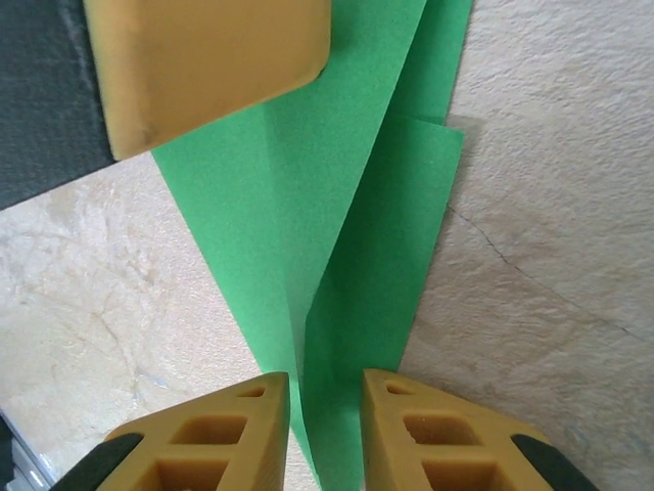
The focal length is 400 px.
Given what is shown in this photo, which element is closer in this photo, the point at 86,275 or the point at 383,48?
the point at 383,48

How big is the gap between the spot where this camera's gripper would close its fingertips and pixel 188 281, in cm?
5.6

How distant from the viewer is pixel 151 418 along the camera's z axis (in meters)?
0.069

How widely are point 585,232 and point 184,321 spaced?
112 millimetres

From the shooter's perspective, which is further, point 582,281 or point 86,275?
point 86,275

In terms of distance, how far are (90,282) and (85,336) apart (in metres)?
0.030

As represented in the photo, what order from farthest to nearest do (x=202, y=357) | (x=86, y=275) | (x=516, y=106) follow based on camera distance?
1. (x=86, y=275)
2. (x=202, y=357)
3. (x=516, y=106)

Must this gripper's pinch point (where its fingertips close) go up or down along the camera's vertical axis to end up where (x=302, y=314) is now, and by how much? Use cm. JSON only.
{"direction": "up", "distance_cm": 1.8}

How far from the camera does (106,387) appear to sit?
173 mm

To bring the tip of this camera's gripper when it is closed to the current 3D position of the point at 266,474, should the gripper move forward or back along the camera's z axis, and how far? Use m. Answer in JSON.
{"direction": "back", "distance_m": 0.029}

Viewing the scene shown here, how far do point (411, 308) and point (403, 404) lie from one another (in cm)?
1.8

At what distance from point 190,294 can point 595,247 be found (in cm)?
10.5

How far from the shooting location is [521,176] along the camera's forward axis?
2.62 inches

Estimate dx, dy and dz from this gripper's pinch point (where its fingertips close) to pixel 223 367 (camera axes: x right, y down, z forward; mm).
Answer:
(-32, 4, 30)

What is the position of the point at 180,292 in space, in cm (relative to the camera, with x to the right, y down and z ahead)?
(-4.6, 1.5, 12.7)

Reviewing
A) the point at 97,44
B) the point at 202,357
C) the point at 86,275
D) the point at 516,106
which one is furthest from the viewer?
the point at 86,275

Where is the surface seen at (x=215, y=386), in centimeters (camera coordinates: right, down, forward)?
(-3.5, 4.6, 12.8)

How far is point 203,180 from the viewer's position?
10.3 cm

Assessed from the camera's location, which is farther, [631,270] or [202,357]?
[202,357]

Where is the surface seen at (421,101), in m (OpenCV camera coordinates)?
(0.017, -0.024, 0.070)

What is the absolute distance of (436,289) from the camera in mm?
79

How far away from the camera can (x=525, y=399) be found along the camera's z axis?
74mm

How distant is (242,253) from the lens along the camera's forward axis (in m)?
0.100

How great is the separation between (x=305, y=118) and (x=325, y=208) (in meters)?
0.018

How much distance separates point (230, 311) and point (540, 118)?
90 millimetres

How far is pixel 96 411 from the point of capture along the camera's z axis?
0.608 feet

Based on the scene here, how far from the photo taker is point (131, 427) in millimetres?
66
